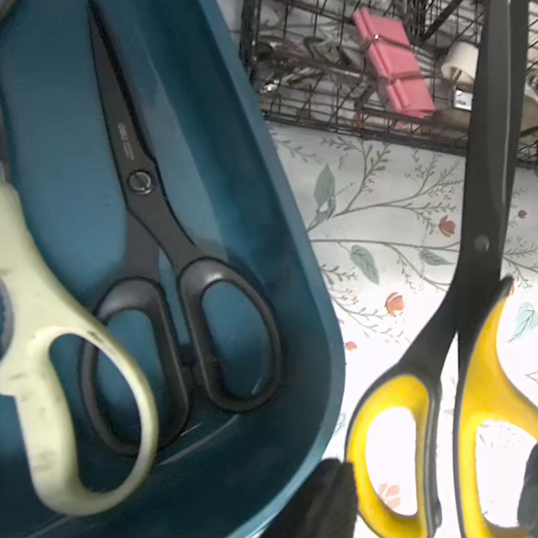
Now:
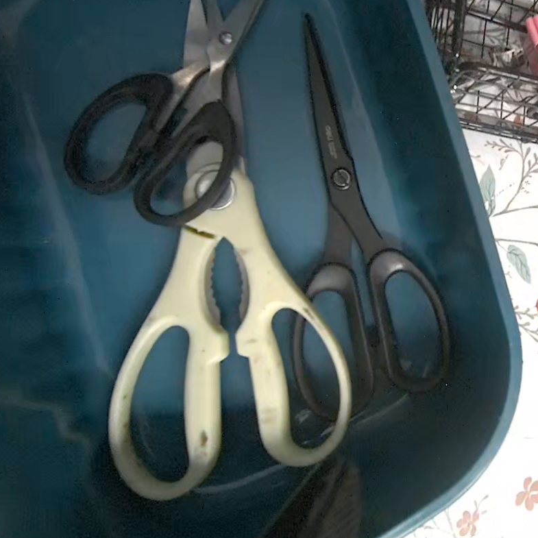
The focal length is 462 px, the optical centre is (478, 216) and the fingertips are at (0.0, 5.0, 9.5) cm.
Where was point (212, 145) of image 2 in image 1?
out of view
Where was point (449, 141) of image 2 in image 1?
[252, 135]
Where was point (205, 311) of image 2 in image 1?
out of view
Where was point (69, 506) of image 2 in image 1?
out of view
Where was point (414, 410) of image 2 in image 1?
[242, 431]
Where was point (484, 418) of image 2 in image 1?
[308, 427]
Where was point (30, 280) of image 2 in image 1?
out of view
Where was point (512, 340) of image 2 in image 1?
[332, 339]
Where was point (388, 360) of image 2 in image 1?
[207, 380]
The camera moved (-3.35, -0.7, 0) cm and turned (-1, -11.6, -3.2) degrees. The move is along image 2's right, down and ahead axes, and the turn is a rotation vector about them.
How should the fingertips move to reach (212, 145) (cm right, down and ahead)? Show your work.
Same point in image 1: out of view, so can't triangulate
Estimated depth: about 19.9 cm
Right of the camera: about -11.5 cm
Down from the camera: about -2.9 cm
Offset = (right, down, depth) - fingertips = (-11.5, -2.9, 19.9) - (0.0, 5.0, 9.5) = (-11.5, -7.9, 10.4) cm
If I closed now, would that point be between the fingertips? no
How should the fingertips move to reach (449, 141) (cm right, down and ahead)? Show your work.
Same point in image 1: (252, 135)
Lens distortion: small
With the camera's turn undone = (252, 135) rotated by (1, 11.6, 3.2) degrees = (363, 124)
Disparity in x = 363 - 449 = -86 px
Pixels from centre = 363 - 478 = -115 px
Depth = (focal length * move right - pixels from centre * move ahead) / disparity = (462 * (-3.35) - (-115) * 0) / (-86) = (-1547.7 - 0) / (-86) = -1547.7 / (-86) = 18.0 cm
Right of the camera = (x - centre x) * depth / focal length = (449 - 478) * 18.0 / 462 = -1.1 cm
Down from the camera = (y - centre y) * depth / focal length = (141 - 216) * 18.0 / 462 = -2.9 cm
Offset = (right, down, depth) - fingertips = (-1.1, -2.9, 18.0) - (0.0, 5.0, 9.5) = (-1.1, -7.9, 8.5) cm
If I closed now, would that point be between the fingertips? no
